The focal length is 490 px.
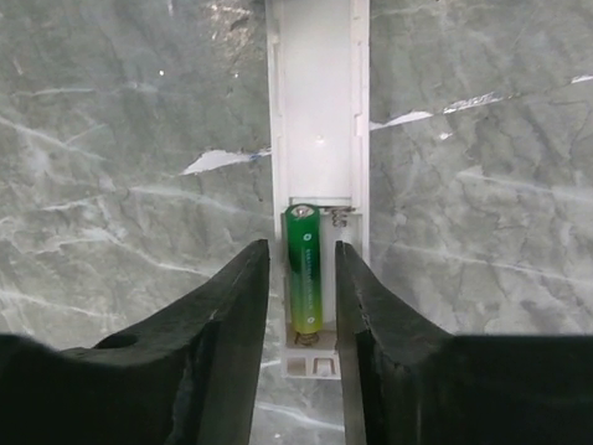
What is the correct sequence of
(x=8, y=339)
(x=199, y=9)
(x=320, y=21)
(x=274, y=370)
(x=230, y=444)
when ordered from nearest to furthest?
(x=8, y=339) → (x=230, y=444) → (x=320, y=21) → (x=199, y=9) → (x=274, y=370)

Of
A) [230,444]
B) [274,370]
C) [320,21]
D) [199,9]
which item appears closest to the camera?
[230,444]

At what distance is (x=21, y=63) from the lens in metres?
0.173

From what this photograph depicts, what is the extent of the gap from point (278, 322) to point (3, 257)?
113 mm

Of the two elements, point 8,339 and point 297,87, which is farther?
point 297,87

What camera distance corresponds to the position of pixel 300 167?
144 mm

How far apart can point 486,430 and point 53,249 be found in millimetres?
194

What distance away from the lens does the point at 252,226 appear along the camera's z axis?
17.7 centimetres

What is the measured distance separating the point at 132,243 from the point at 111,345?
0.118 meters

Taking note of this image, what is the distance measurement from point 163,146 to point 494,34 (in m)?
0.116

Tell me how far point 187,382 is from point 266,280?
0.253 ft

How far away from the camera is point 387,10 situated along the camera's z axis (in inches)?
5.81

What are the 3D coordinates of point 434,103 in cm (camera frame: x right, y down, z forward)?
(4.5, -3.8, 15.4)

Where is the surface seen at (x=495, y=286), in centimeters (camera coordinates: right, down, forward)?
(6.9, 2.2, 16.9)

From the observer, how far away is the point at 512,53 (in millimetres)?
145

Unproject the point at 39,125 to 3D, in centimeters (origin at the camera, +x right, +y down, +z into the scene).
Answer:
(-9.4, -3.5, 17.9)

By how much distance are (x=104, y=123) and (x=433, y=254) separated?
4.92 inches

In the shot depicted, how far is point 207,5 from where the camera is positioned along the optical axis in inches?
6.15

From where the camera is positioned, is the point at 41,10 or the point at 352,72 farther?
the point at 41,10

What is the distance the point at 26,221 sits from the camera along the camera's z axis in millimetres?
191

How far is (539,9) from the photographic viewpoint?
0.140m

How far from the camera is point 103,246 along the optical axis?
0.620ft

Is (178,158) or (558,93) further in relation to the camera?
(178,158)
